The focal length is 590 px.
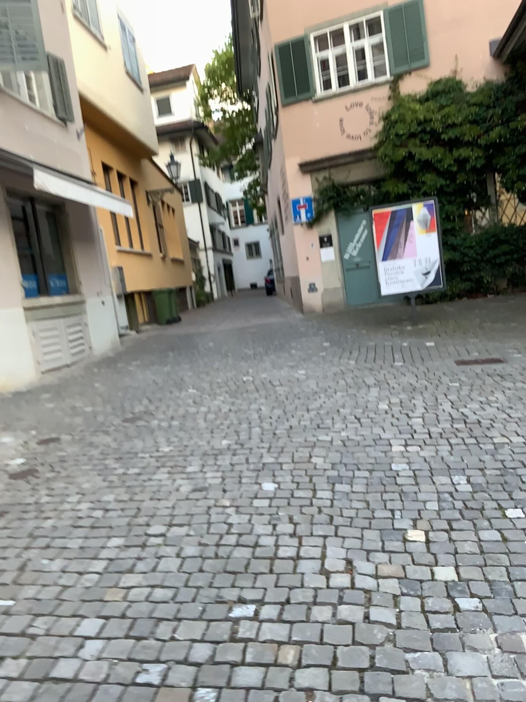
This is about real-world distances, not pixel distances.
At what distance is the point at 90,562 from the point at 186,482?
953 millimetres

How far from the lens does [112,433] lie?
4762mm

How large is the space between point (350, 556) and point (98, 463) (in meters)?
2.18

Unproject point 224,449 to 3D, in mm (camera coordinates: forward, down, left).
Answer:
(4137, 750, 262)

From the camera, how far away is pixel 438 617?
83.3 inches

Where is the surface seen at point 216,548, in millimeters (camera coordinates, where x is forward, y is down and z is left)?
(2729, 954, 211)

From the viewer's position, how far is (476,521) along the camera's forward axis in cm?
286

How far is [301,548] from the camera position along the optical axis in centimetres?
268

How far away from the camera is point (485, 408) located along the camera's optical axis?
457cm

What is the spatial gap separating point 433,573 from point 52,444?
3279 mm

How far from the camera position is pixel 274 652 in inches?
77.2

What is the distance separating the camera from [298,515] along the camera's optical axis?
119 inches

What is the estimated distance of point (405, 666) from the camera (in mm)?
1859

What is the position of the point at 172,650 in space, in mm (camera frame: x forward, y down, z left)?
(2031, 1061, 309)

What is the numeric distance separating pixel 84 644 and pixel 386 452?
2.28 m

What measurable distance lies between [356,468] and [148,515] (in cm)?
128

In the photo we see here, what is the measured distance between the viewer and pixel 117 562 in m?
2.68
